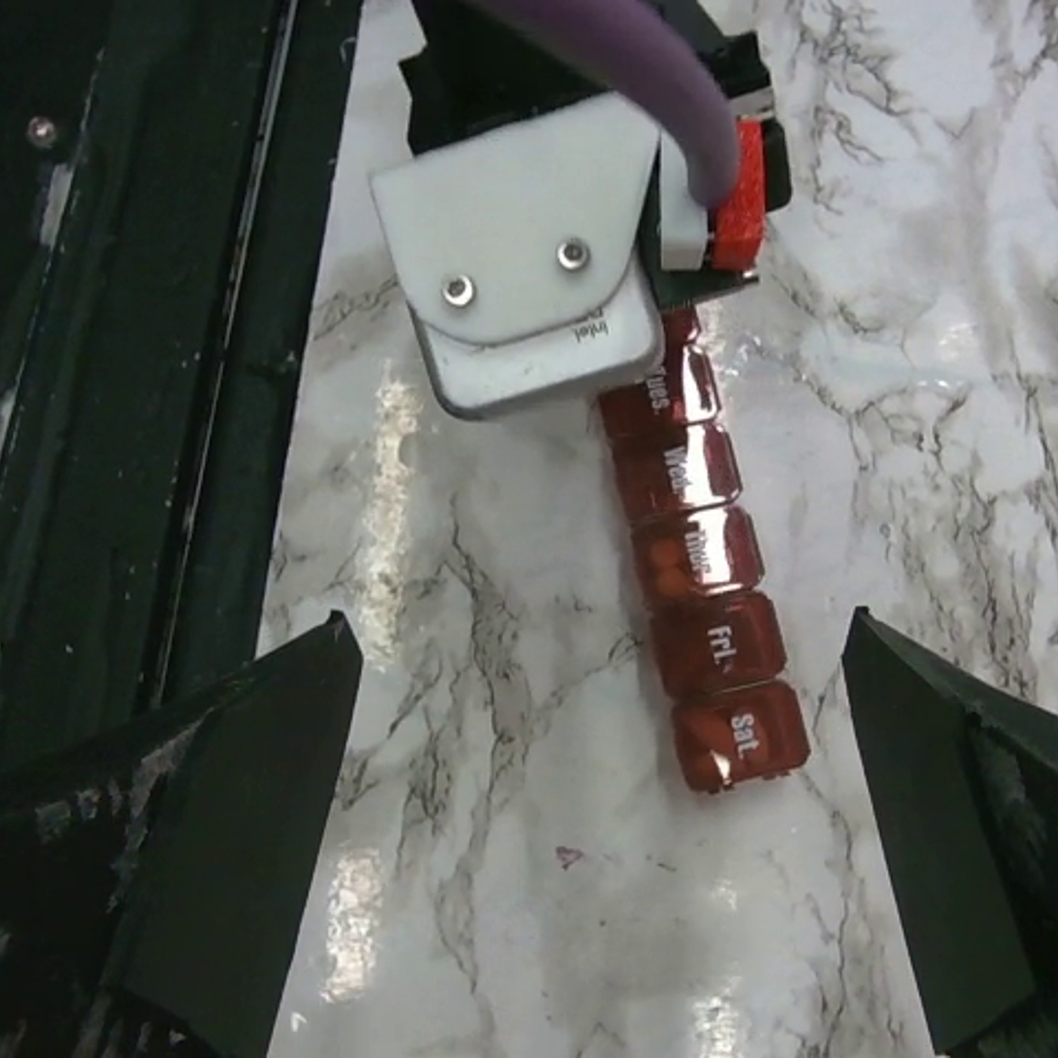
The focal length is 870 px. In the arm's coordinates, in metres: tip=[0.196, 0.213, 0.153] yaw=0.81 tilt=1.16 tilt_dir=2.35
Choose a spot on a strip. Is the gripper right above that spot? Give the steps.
Strip: pixel (719, 644)
Spot straight below the gripper: (584, 716)
Gap right in the picture: about 0.041 m
Gap up in the picture: about 0.020 m
Picture right, in the arm's axes = (cos(yaw), sin(yaw)) = (cos(0.81), sin(0.81)) = (0.689, 0.724)
Picture up, in the arm's axes = (-sin(yaw), cos(yaw)) = (-0.724, 0.689)
Move = gap right * picture right + gap up * picture up = 0.041 * (0.689, 0.724) + 0.020 * (-0.724, 0.689) = (0.014, 0.043) m
Target = tip + move = (0.196, 0.213) + (0.014, 0.043) = (0.210, 0.256) m
Length of the move = sqrt(0.014^2 + 0.043^2) = 0.045 m
Lined up (within 0.02 m)? 0.045 >= 0.02, so no
